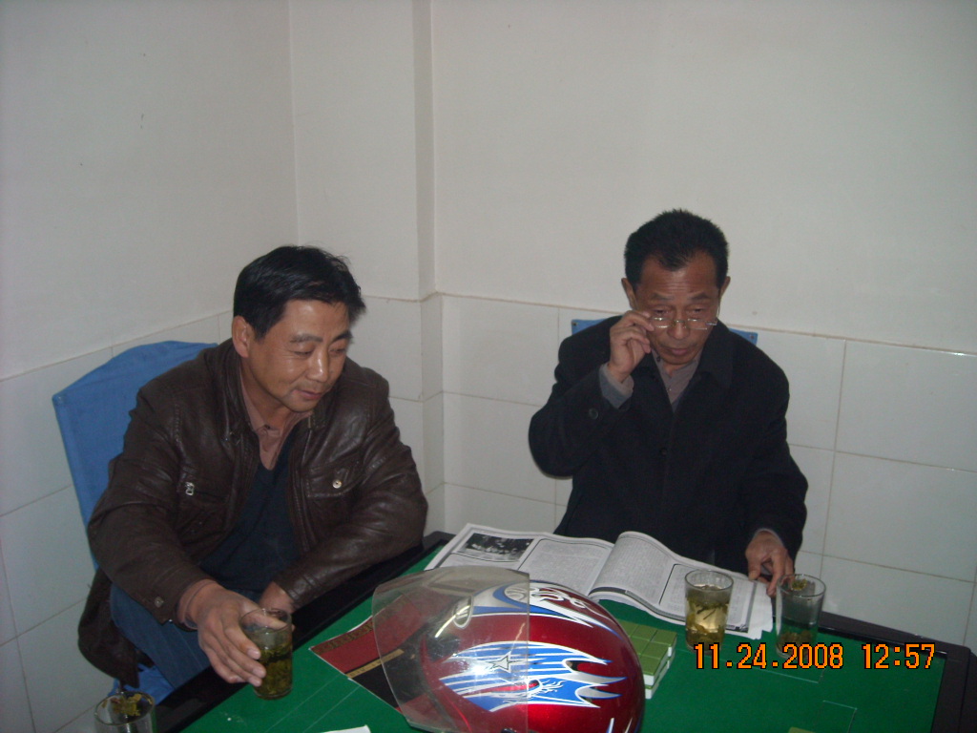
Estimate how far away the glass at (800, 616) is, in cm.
149.4
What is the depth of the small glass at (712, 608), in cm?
151.4
